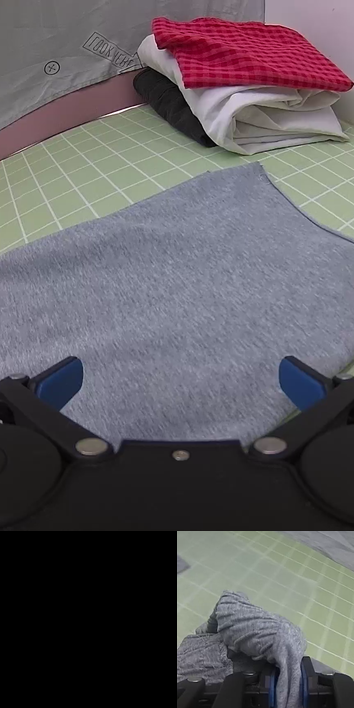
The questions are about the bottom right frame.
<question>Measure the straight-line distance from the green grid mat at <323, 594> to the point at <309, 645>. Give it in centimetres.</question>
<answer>Approximately 13.2 cm</answer>
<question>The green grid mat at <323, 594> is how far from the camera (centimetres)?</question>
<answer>Approximately 42.9 cm</answer>
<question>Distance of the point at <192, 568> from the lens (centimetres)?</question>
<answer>Approximately 37.4 cm</answer>
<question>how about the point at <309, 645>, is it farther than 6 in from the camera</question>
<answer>Yes</answer>
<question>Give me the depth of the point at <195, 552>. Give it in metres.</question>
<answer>Approximately 0.404 m</answer>
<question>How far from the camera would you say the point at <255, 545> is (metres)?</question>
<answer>Approximately 0.475 m</answer>
